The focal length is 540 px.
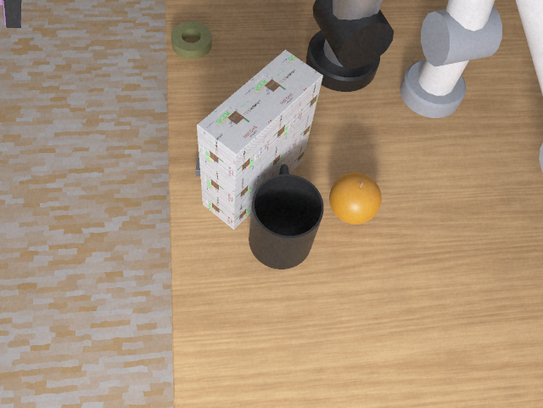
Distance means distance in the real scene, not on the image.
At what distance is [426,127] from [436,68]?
100mm

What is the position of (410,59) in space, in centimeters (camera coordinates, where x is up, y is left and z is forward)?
(25.4, -24.5, 94.8)

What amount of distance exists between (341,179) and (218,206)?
0.578 feet

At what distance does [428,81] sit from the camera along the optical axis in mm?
855

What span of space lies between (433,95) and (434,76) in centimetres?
3.8

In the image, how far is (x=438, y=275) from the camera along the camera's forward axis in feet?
2.49

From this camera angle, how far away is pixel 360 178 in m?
0.75

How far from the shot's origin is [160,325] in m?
1.57

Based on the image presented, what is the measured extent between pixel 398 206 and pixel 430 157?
0.11m

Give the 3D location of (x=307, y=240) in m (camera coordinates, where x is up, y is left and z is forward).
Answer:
(-0.046, -0.046, 0.680)

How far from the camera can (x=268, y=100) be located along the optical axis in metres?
0.64

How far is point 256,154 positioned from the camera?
0.65m

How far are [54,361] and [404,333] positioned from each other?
1138 mm

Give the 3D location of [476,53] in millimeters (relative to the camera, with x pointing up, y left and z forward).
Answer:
(218, -296, 776)

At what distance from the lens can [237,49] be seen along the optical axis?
3.046 feet

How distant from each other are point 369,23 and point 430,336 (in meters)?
0.45

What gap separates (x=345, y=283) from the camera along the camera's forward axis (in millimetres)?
744

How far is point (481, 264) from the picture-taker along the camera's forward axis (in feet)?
2.54
